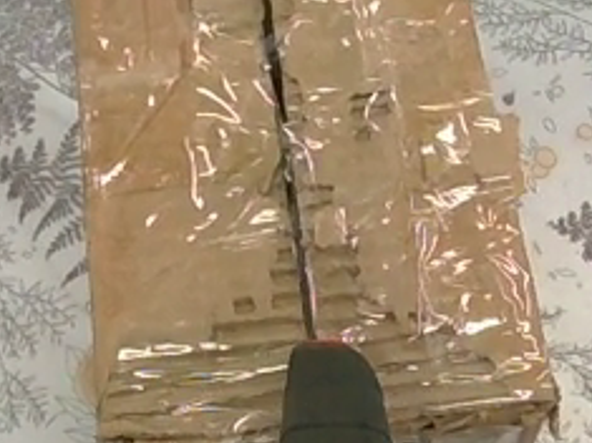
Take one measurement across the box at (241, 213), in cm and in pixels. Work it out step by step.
Real size ≈ 10.5 cm
Endpoints: (90, 236), (519, 172)
Size in pixels = sqrt((519 - 90)^2 + (236 - 172)^2) = 434 px
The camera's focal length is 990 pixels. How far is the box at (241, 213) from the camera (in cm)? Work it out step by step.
Depth = focal length * real size / size in pixels = 990 * 10.5 / 434 = 24.0 cm
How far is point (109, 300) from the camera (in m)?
0.24
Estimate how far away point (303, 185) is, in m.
0.24
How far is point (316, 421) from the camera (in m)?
0.14
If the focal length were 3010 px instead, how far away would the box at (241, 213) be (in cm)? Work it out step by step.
Depth = focal length * real size / size in pixels = 3010 * 10.5 / 434 = 72.8 cm
